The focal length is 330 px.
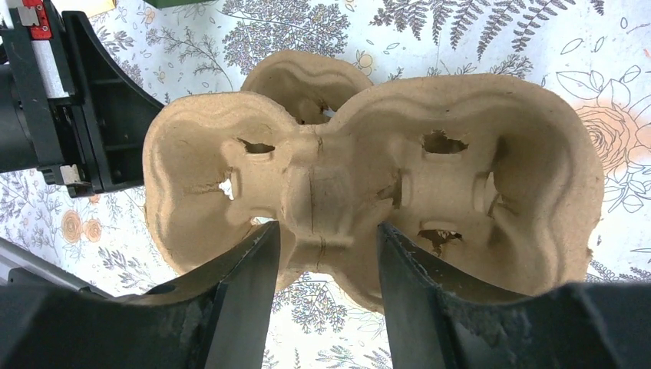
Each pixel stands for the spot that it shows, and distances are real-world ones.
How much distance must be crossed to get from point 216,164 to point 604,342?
0.175 meters

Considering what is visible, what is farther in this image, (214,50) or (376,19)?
(214,50)

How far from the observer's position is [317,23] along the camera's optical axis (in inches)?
10.38

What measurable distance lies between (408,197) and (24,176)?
0.514 m

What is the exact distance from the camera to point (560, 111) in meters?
0.111

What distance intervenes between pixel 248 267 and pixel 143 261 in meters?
0.301

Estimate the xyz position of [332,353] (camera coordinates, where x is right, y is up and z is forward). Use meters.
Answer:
(0.003, -0.129, 0.259)

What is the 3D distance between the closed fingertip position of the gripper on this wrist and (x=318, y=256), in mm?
13

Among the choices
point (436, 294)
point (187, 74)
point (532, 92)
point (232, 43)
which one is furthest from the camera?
point (187, 74)

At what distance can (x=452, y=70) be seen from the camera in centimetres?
22.4

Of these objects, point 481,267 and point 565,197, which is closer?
point 565,197

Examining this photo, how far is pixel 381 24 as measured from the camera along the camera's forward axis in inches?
9.58

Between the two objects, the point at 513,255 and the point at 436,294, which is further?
the point at 513,255

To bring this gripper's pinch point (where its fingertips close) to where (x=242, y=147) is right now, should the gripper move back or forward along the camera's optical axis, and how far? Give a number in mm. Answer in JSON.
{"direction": "forward", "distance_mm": 22}

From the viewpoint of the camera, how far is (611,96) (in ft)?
0.624

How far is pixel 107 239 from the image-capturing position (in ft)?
1.191

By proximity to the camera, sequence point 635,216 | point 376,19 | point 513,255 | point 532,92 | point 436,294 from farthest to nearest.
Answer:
point 376,19
point 635,216
point 513,255
point 532,92
point 436,294

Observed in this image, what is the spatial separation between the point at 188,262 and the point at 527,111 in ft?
0.538

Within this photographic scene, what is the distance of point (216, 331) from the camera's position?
6.9 cm

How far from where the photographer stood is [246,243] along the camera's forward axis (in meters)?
0.116

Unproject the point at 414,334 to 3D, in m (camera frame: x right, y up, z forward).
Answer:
(0.021, -0.037, 0.083)

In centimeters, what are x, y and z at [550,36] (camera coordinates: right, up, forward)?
(13.7, 9.3, 20.2)

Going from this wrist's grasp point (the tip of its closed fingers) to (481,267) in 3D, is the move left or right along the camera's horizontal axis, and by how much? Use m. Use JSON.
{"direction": "right", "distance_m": 0.067}

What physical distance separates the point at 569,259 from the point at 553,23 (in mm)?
159

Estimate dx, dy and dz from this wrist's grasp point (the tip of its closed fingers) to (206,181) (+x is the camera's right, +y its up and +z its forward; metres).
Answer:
(-0.065, 0.022, 0.028)

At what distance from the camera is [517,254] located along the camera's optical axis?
0.131m

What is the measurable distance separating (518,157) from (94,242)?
425 mm
